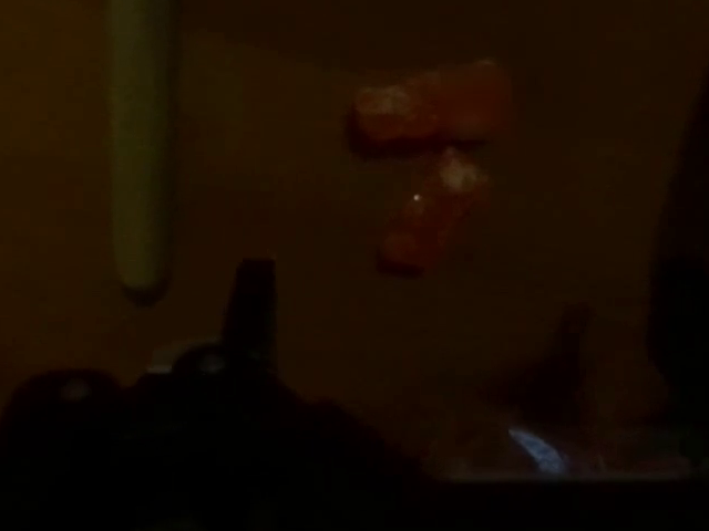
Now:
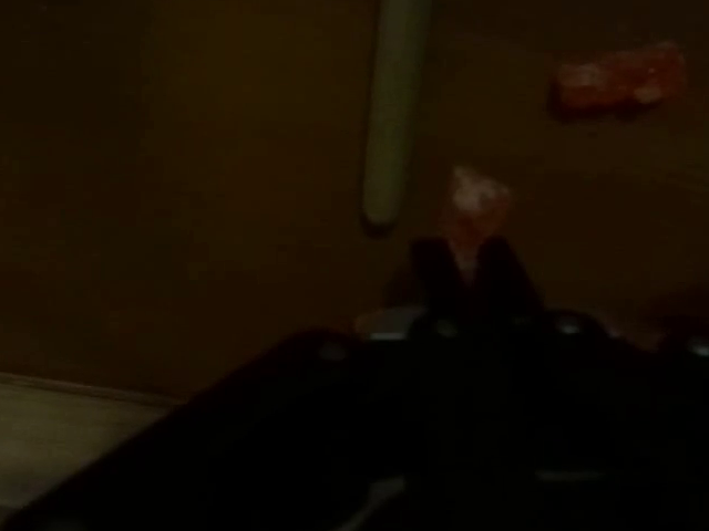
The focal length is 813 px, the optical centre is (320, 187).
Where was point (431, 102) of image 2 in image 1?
[194, 131]
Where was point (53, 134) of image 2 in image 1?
out of view
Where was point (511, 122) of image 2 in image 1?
[300, 158]
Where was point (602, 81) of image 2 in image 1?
[408, 108]
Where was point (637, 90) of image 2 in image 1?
[453, 120]
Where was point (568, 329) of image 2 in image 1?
on the gripper
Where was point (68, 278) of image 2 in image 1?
out of view
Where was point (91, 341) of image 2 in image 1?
out of view
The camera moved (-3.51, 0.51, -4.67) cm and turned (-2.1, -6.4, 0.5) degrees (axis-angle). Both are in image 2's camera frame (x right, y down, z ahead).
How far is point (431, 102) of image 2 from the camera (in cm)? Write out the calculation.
Match in image 1: (194, 131)
Lens distortion: small
Corrected for the turn = (194, 131) rotated by (2.1, 6.4, -0.5) degrees = (285, 102)
Parallax in x = 285 - 431 = -146 px
Pixels from centre = 285 - 320 = -35 px
Depth = (focal length * move right - pixels from centre * move ahead) / parallax = (813 * (-3.51) - (-35) * (-4.67)) / (-146) = (-2853.63 - 163.45) / (-146) = -3017.08 / (-146) = 20.7 cm
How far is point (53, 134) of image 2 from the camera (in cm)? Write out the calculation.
Match in image 1: out of view, so can't triangulate
Depth by eye ~ 21.1 cm
